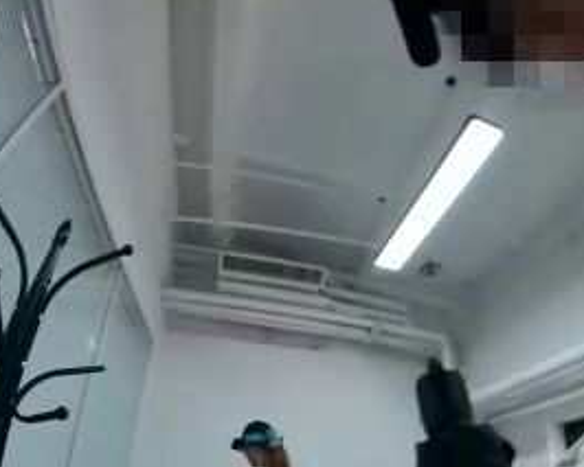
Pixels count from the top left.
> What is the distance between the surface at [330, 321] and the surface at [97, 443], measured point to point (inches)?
93.8in.
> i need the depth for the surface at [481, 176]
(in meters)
2.742m.
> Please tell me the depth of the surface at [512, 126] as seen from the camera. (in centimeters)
241.0cm.
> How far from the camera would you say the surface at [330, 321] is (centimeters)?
324.5cm.
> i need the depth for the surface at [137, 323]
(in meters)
2.379m.
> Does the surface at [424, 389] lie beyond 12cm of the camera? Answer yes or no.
Yes.
